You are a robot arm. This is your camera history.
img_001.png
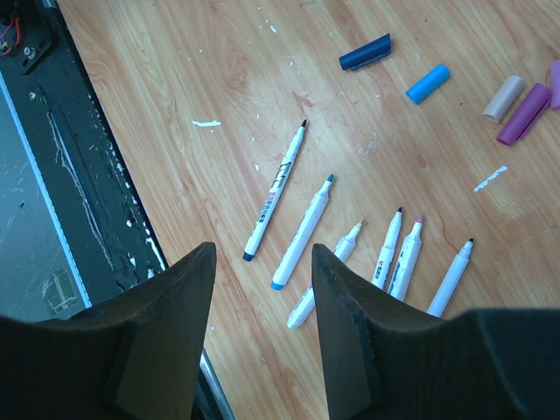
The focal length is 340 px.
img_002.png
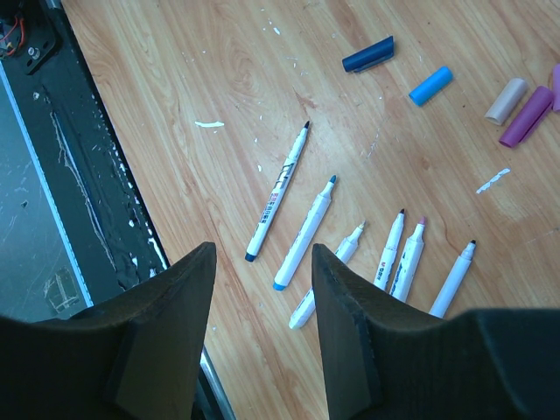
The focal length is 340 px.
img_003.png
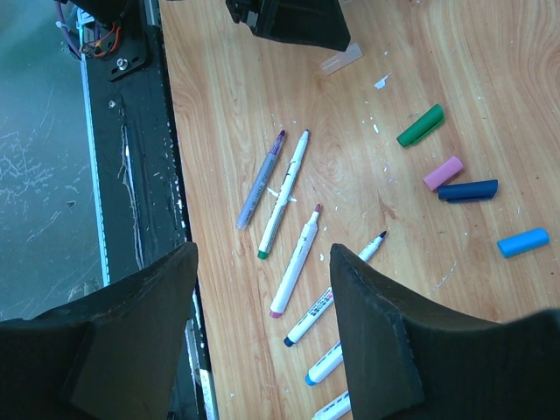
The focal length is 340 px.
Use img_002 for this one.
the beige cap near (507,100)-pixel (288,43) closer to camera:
beige cap near (507,100)
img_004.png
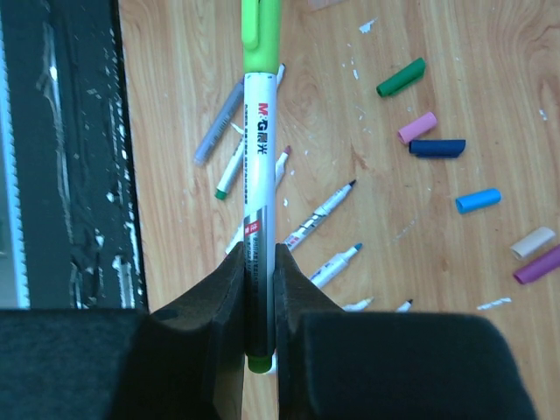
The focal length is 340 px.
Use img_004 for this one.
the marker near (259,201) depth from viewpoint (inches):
4
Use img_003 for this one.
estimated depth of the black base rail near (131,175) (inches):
16
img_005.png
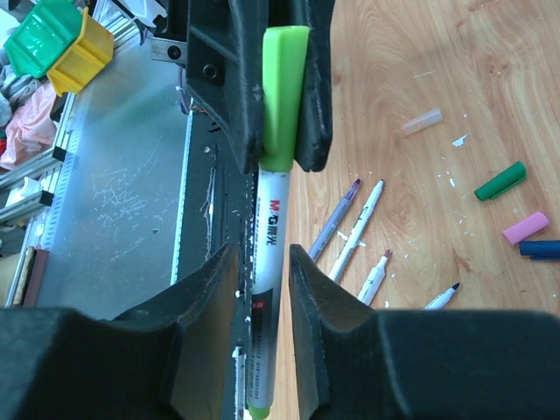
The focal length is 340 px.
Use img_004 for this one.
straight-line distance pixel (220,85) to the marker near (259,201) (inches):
9
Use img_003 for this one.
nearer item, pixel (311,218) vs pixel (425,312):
pixel (425,312)
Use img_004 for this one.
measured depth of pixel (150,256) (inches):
12
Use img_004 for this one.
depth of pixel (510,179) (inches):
11
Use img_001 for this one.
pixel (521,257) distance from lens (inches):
9
